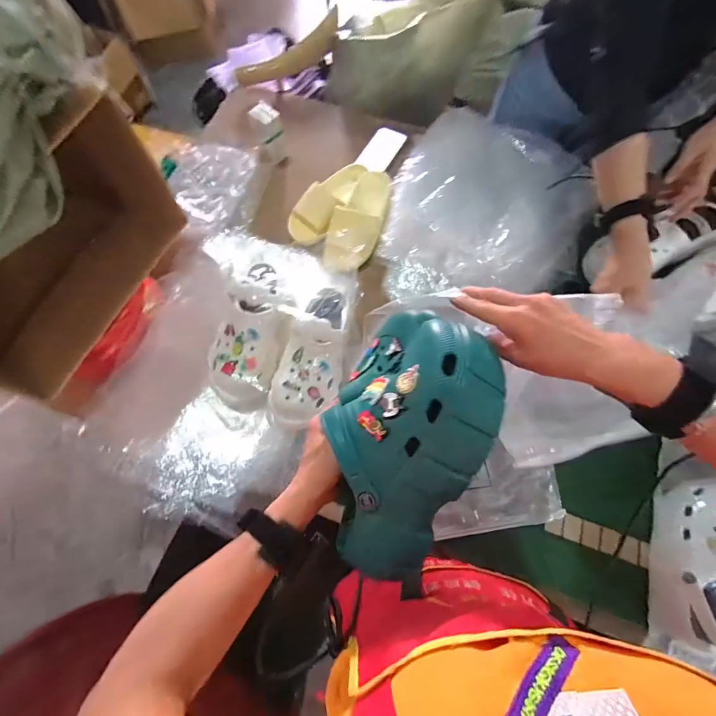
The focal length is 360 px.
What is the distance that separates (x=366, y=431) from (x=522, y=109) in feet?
3.256

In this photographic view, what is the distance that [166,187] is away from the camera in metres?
0.642

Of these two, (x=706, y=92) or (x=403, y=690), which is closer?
(x=403, y=690)

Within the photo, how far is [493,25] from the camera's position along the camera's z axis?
1404mm

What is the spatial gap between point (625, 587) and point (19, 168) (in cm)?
99.4

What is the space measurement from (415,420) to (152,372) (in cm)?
55.3

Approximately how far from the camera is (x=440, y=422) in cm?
30.5

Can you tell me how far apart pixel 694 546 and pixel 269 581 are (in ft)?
2.054

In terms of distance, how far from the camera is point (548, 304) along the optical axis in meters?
0.317

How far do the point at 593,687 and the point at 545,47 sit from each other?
42.39 inches

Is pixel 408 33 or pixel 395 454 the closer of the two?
pixel 395 454

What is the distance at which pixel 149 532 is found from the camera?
121.7 centimetres

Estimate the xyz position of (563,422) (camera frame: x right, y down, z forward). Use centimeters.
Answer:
(34.1, 10.7, 60.2)

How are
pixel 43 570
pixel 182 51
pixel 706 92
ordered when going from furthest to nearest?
pixel 182 51 > pixel 43 570 > pixel 706 92

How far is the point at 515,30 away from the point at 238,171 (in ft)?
4.112

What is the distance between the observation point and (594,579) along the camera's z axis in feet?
1.890

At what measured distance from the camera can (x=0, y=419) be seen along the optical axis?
5.057 feet

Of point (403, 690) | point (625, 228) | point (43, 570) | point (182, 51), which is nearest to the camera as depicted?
point (403, 690)

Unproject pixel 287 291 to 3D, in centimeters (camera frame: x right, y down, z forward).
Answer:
(-14.6, -13.7, 75.0)

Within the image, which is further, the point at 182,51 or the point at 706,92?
the point at 182,51

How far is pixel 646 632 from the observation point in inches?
21.52

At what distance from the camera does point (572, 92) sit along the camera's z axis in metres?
0.757

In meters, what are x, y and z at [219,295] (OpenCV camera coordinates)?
(-0.292, -0.131, 0.764)
